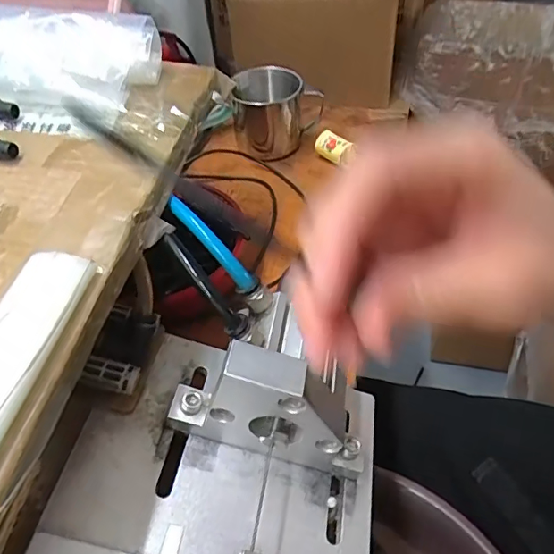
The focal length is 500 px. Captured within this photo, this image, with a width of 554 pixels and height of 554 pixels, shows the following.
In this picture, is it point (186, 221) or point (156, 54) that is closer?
point (186, 221)

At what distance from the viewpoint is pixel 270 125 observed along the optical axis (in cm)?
50.2

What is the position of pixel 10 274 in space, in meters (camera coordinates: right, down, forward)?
(-0.115, -0.001, 0.217)

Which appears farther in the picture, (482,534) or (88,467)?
(482,534)

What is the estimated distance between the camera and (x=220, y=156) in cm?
50.5

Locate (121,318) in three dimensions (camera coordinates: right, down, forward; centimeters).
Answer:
(-8.7, 2.3, 28.1)

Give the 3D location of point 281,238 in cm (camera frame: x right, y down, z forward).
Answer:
(0.4, -3.4, 44.5)

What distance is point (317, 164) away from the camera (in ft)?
1.66

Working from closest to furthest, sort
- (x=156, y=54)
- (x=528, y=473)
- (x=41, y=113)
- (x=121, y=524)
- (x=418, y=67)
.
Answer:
1. (x=121, y=524)
2. (x=41, y=113)
3. (x=156, y=54)
4. (x=528, y=473)
5. (x=418, y=67)

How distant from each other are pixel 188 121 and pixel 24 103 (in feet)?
0.34

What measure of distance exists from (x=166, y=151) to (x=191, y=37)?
1627mm

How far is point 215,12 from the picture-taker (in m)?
1.60

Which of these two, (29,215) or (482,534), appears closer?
(29,215)

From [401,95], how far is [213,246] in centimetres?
134.9

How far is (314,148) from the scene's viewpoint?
521 mm

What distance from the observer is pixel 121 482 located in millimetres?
244

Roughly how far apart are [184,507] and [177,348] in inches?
3.62

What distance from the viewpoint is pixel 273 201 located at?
47.7 cm

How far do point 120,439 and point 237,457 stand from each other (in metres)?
0.06

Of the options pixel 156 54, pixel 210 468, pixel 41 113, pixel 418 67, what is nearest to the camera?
pixel 210 468

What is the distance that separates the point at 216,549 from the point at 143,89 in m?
0.27

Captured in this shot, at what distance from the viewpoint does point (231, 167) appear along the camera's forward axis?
1.660ft

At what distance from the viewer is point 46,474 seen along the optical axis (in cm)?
26.1
